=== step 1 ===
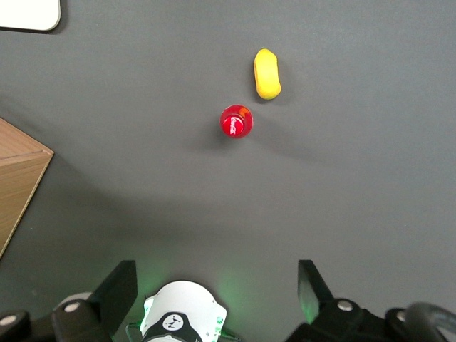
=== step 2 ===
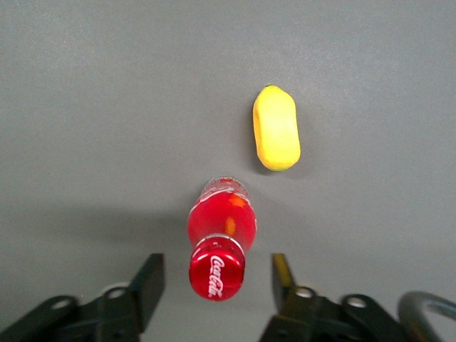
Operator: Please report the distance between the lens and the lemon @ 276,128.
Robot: Along the camera's viewing axis, the lemon @ 276,128 is 25.4 centimeters out.
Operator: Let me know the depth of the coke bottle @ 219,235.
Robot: Along the camera's viewing axis, the coke bottle @ 219,235 is 14.3 centimeters out.
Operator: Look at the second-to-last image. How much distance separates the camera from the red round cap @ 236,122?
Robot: The scene depth at the red round cap @ 236,122 is 34.8 centimeters.
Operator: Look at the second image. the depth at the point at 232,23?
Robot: The distance between the lens and the point at 232,23 is 29.0 centimeters.
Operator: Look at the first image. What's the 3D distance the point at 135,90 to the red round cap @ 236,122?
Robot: Going straight from the point at 135,90 to the red round cap @ 236,122 covers 27.2 centimeters.
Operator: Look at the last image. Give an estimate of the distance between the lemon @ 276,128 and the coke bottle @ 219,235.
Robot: From the lemon @ 276,128 to the coke bottle @ 219,235 it is 14.1 centimeters.
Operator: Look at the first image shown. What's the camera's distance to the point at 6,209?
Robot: Along the camera's viewing axis, the point at 6,209 is 52.2 centimeters out.
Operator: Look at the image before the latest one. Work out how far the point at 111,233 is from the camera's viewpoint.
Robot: The distance between the lens and the point at 111,233 is 59.7 centimeters.
